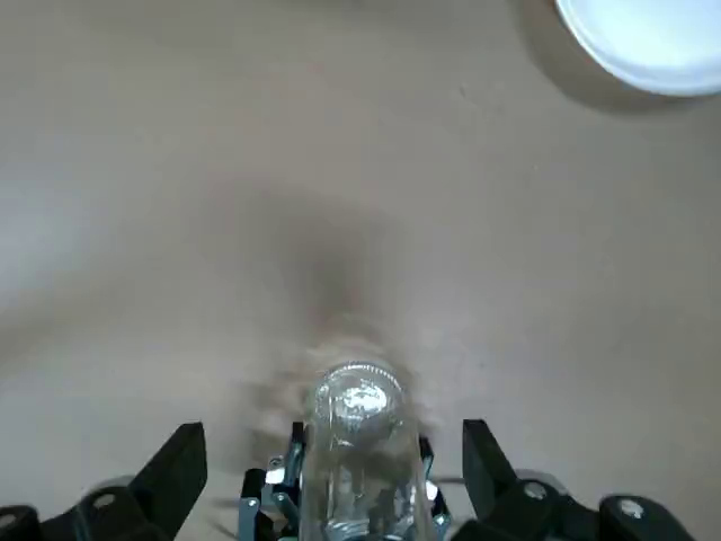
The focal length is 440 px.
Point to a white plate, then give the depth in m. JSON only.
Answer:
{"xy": [653, 40], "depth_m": 0.264}

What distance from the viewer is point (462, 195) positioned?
0.979ft

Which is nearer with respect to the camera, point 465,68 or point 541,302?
point 465,68

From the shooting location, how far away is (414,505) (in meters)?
0.245

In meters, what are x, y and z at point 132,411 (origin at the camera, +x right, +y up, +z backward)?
(-0.185, -0.112, -0.348)

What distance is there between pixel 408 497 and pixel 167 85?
0.956ft

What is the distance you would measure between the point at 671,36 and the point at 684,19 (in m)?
0.010

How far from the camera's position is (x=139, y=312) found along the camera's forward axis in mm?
322

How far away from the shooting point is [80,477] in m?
0.368

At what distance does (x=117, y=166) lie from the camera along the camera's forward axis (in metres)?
0.290

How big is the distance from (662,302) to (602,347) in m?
0.055

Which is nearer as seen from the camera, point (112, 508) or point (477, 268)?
point (112, 508)

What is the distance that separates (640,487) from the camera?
0.378 m

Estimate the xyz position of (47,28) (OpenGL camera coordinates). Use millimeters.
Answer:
(-190, 148, -263)

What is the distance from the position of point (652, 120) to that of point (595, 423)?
0.236 m

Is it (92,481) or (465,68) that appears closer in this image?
(465,68)

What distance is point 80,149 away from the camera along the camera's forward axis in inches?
11.25

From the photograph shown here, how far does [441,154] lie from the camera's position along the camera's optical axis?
29.0 cm
